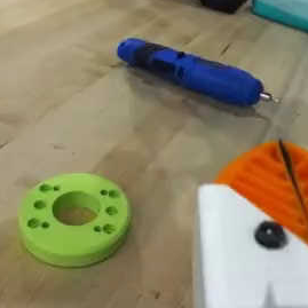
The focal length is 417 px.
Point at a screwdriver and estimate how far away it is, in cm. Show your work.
Pixel: (188, 69)
Edge pixels: (117, 48), (271, 99)
Size in pixels = sqrt((271 - 117)^2 + (99 - 48)^2) = 162 px
Physical size: about 22.5 cm
Depth = focal length * physical size / size in pixels = 417 * 22.5 / 162 = 57.9 cm
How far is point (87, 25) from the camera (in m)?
0.695
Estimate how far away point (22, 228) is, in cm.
31.9
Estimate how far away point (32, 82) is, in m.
0.526
